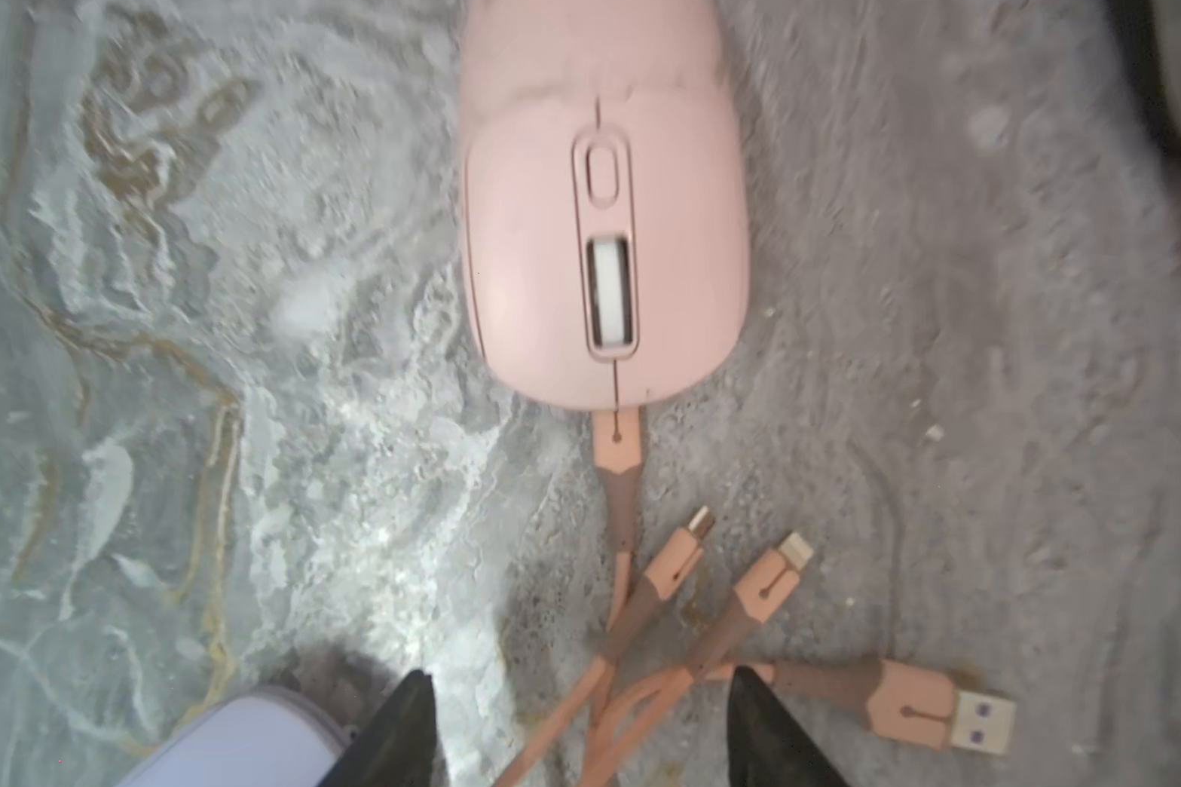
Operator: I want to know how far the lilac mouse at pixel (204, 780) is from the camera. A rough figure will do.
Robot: Somewhere near 0.10 meters.
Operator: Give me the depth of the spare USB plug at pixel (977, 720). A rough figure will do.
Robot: Its depth is about 0.11 meters.
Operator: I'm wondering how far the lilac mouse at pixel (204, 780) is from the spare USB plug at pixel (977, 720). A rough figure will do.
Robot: Roughly 0.16 meters in a straight line.
